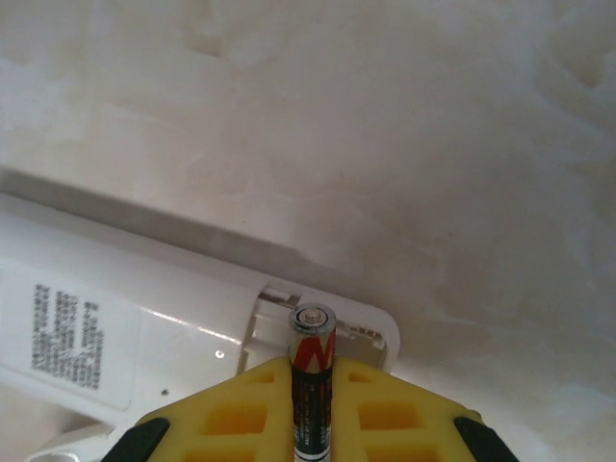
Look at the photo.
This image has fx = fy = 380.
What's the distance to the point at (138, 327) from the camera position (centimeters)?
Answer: It's roughly 9.3 centimeters from the lens.
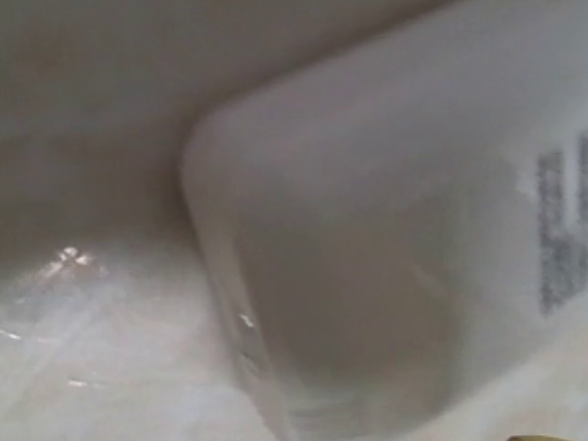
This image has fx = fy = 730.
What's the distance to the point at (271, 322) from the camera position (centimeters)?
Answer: It's roughly 8.2 centimeters from the lens.
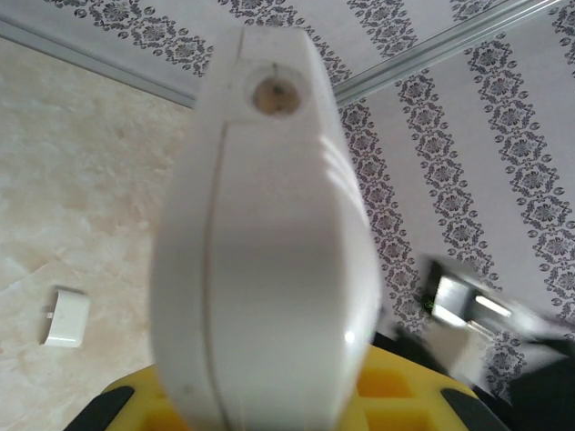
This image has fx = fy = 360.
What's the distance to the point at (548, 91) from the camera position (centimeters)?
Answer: It's roughly 61.2 centimeters from the lens.
